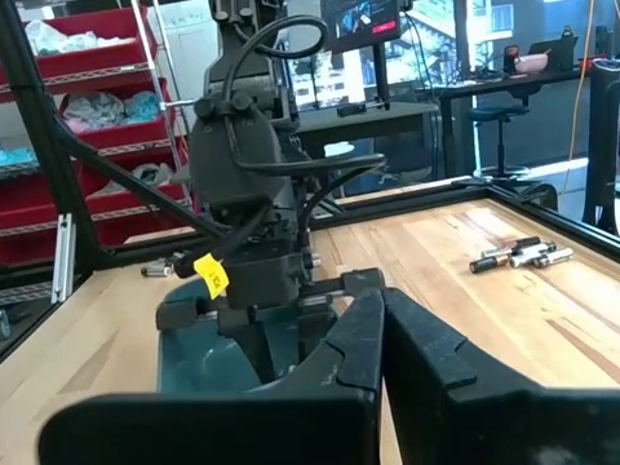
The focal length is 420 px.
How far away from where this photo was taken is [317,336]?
0.326m

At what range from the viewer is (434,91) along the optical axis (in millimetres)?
2620

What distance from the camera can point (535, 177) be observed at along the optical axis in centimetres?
340.9

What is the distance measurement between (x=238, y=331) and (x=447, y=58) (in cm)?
361.4

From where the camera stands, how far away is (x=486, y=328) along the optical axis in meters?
0.394

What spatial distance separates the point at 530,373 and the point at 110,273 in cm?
66.3

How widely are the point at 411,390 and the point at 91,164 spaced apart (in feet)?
2.459

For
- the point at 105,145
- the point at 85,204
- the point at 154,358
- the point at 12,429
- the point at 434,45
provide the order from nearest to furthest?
the point at 12,429
the point at 154,358
the point at 85,204
the point at 105,145
the point at 434,45

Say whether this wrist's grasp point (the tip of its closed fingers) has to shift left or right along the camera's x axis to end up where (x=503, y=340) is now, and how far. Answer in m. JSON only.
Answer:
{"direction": "right", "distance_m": 0.159}

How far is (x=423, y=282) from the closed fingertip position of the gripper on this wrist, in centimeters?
42.1

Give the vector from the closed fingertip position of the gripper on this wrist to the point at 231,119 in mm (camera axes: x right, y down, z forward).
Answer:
(-69, -92, 169)

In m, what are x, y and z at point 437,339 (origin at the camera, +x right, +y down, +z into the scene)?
(0.023, 0.019, 0.073)

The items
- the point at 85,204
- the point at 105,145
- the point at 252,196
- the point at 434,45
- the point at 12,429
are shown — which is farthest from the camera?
the point at 434,45

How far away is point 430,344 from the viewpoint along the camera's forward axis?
0.072 m

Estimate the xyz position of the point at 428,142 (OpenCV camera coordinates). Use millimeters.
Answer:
(915, -692, 3176)

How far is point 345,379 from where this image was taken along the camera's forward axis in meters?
0.061

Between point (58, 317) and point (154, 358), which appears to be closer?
point (154, 358)

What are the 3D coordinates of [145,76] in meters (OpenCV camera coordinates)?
(-0.639, -0.608, 1.689)

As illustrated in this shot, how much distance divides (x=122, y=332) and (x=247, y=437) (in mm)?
545

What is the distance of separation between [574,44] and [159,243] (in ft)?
8.404

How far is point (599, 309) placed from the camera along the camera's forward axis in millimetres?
387

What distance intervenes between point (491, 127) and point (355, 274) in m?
3.558

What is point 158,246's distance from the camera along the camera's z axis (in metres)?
0.798

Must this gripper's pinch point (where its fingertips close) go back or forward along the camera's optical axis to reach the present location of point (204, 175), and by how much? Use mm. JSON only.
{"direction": "forward", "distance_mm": 163}

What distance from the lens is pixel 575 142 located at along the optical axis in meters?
3.362

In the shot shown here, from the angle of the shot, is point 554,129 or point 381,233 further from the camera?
point 554,129
